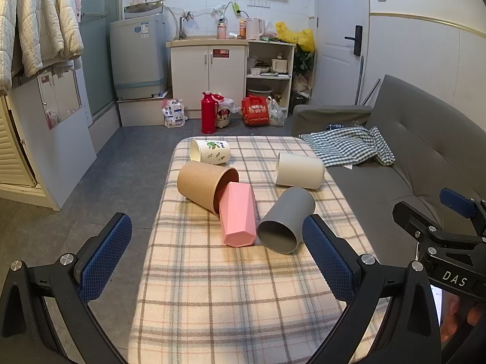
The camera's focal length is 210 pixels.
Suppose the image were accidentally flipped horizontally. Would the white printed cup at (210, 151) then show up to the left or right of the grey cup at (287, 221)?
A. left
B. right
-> B
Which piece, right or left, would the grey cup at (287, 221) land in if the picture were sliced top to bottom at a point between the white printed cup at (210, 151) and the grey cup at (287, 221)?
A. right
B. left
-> A
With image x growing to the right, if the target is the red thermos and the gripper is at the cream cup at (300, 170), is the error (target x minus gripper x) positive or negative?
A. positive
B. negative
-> B
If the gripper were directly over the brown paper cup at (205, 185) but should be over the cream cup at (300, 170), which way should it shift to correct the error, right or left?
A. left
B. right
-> B
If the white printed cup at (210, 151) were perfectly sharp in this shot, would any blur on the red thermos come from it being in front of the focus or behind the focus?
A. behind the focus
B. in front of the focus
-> A
